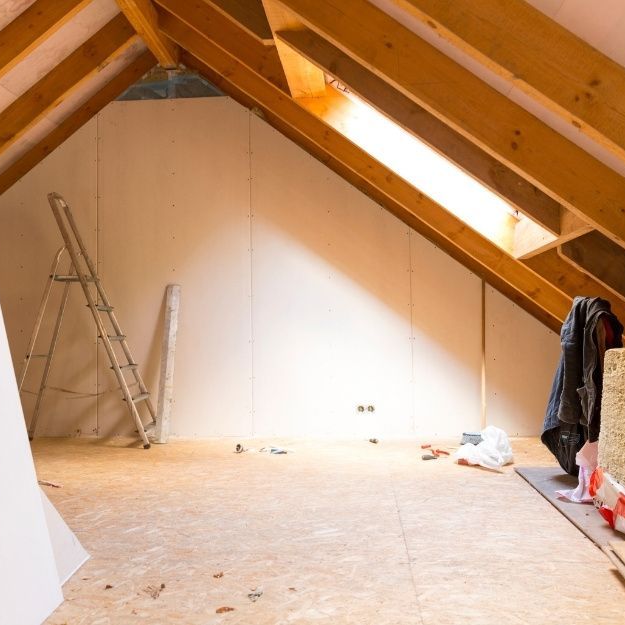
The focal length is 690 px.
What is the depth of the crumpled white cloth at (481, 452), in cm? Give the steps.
Opposite edges: (453, 455), (513, 455)
Actual span ≈ 37.3 cm
Span in the image = 513 - 453 = 60 px
Distance from the camera = focal length * actual span / span in the image = 690 * 37.3 / 60 = 428.9 cm
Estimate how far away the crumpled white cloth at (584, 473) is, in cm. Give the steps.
Opposite edges: (586, 442), (576, 503)
Actual span ≈ 29.7 cm
Span in the image = sqrt((586 - 576)^2 + (503 - 442)^2) = 62 px
Distance from the camera = focal length * actual span / span in the image = 690 * 29.7 / 62 = 330.5 cm
